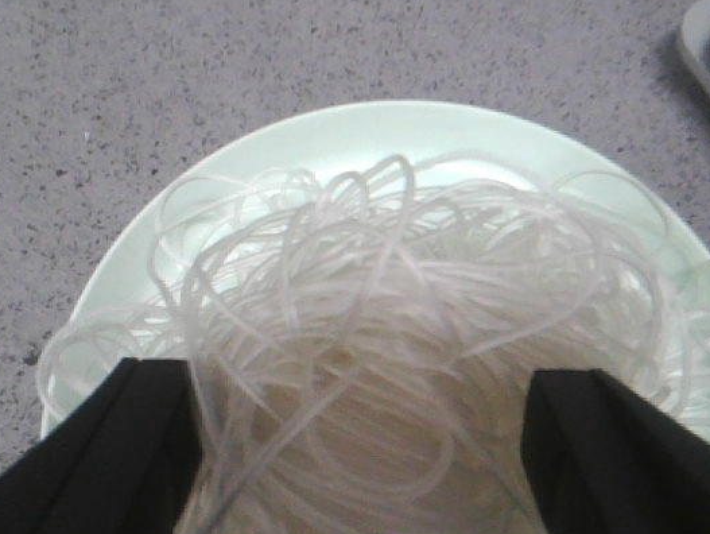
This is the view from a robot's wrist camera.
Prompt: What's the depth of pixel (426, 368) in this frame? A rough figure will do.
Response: 14 centimeters

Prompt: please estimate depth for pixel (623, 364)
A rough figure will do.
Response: 15 centimeters

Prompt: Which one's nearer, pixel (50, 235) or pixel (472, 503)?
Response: pixel (472, 503)

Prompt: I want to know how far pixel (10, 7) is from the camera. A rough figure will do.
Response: 26 centimeters

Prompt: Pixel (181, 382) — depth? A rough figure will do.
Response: 11 centimeters

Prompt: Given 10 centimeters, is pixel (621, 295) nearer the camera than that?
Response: nope

